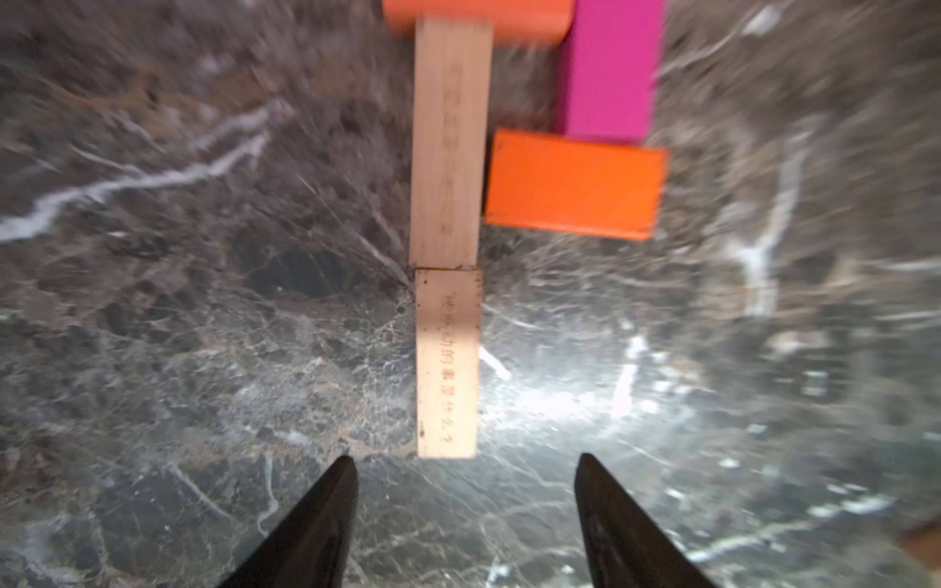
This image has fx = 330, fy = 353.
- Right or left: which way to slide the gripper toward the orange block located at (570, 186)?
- right
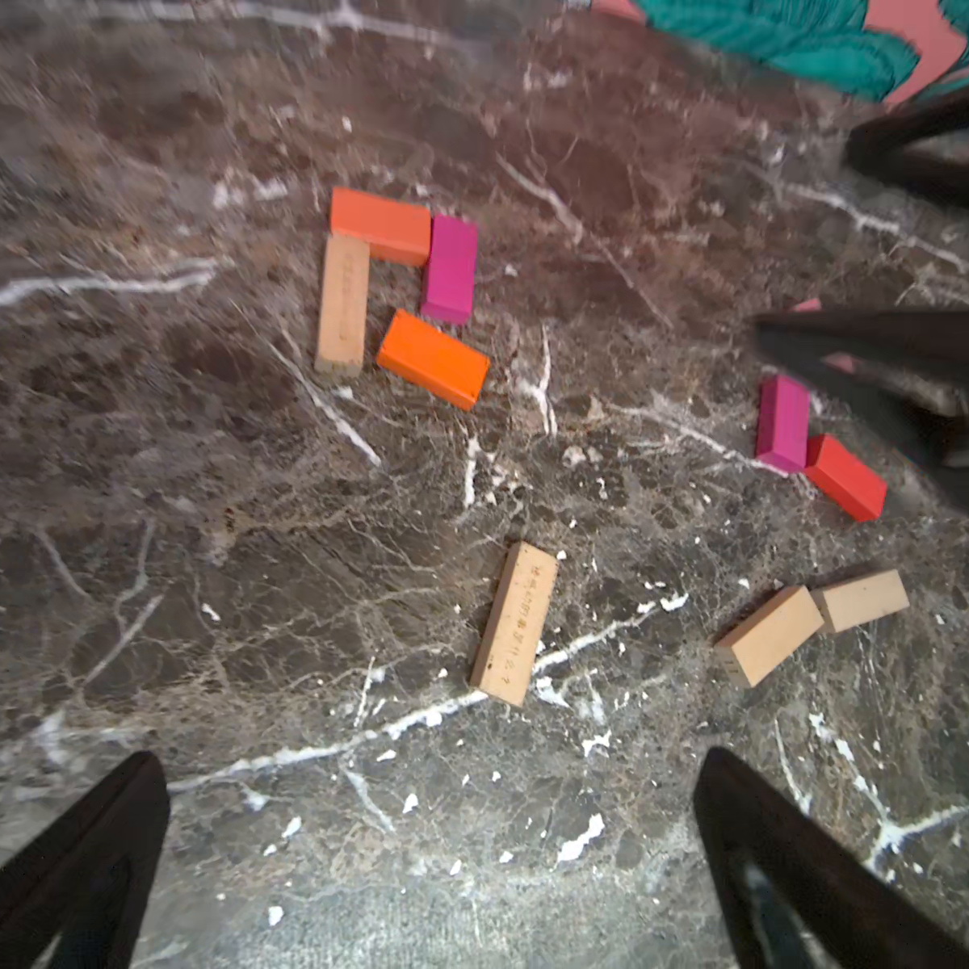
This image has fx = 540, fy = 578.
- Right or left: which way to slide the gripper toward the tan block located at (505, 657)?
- right
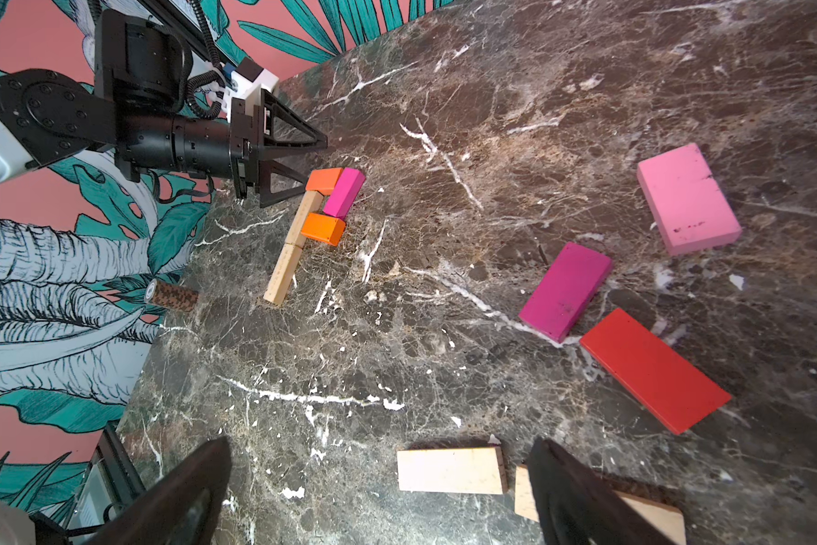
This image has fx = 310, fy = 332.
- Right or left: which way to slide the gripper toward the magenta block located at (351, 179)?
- left
